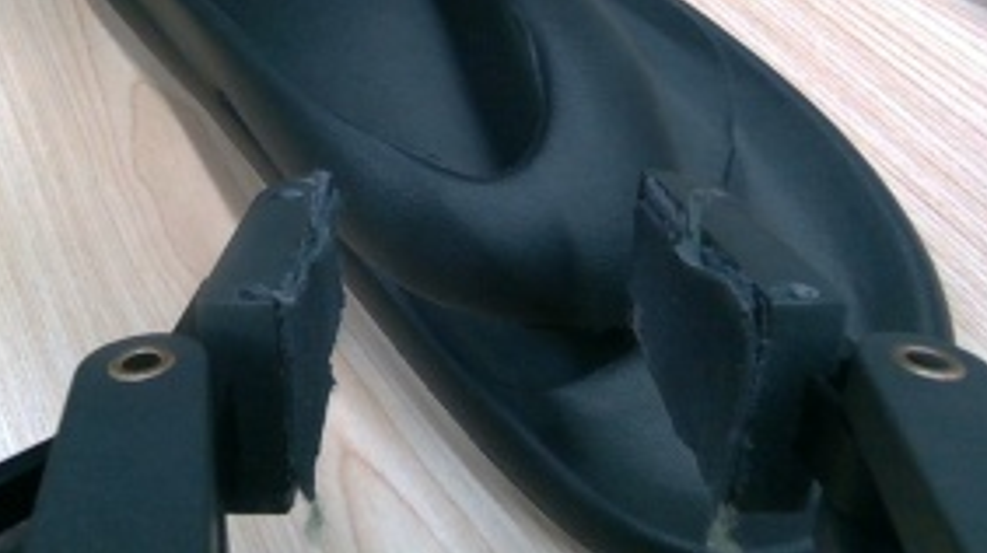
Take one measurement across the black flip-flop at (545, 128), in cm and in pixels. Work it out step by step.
Physical size ≈ 10.9 cm
Endpoints: (372, 302), (674, 0)
Size in pixels = √((674 - 372)² + (302 - 0)²) = 427 px
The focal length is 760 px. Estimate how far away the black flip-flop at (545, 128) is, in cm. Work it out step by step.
Distance from the camera = focal length · physical size / size in pixels = 760 · 10.9 / 427 = 19.4 cm
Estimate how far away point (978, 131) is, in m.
0.191
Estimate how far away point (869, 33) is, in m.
0.209
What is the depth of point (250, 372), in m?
0.074
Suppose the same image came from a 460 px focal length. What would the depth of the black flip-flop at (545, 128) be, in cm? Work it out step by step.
Distance from the camera = focal length · physical size / size in pixels = 460 · 10.9 / 427 = 11.7 cm
